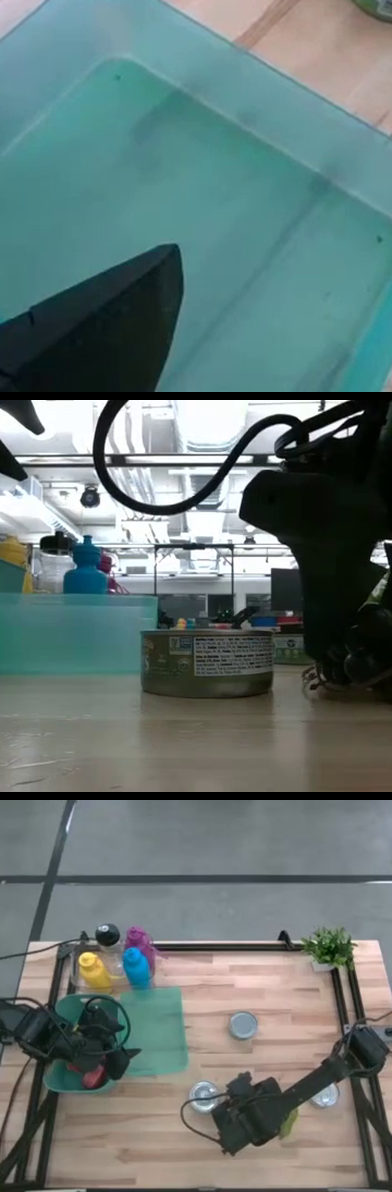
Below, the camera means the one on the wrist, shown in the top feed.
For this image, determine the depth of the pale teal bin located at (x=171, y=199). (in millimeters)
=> 340 mm.
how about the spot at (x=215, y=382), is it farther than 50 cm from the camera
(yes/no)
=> No.
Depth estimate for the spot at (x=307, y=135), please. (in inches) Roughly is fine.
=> 13 in.
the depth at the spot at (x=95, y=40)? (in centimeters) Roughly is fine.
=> 36 cm.
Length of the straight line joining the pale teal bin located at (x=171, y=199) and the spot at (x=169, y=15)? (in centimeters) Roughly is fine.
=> 11 cm.
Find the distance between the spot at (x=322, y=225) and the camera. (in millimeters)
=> 331 mm.
